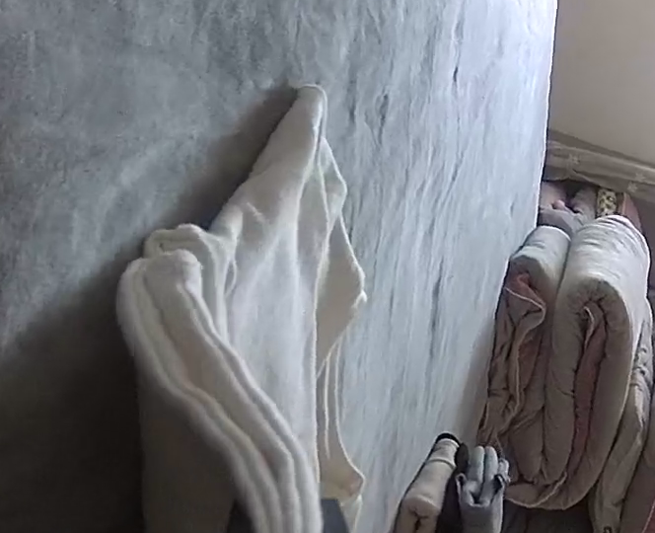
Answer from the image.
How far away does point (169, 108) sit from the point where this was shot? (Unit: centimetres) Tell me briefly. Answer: Around 22.4 cm.
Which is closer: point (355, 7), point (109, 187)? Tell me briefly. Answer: Point (109, 187), I think.
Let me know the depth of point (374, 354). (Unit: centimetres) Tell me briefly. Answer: About 53.3 cm.
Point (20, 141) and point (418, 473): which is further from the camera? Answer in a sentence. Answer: Point (418, 473) is the farther one.
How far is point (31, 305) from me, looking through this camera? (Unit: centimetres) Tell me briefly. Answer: Close to 17.7 cm.
